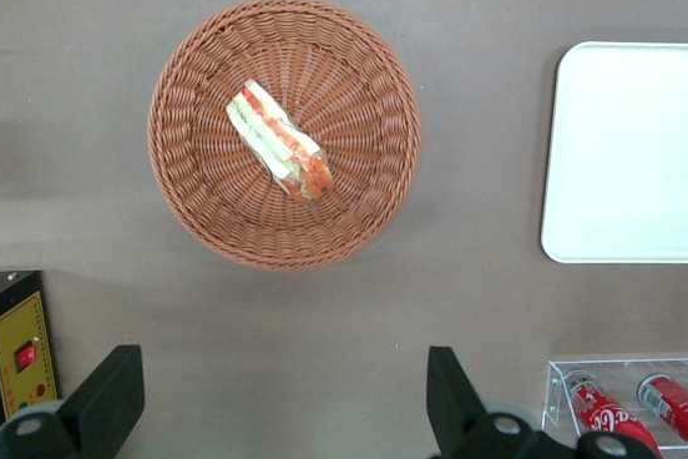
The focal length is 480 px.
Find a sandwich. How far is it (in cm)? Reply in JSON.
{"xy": [279, 140], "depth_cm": 46.7}
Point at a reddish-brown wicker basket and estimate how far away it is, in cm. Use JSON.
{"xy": [192, 192], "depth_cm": 55.4}
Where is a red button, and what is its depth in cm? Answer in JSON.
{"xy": [21, 354], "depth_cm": 54.3}
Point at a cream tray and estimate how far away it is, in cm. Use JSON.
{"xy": [641, 155], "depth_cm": 59.0}
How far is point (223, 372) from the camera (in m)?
0.63
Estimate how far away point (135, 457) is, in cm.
65.4
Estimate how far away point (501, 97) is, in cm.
57.5
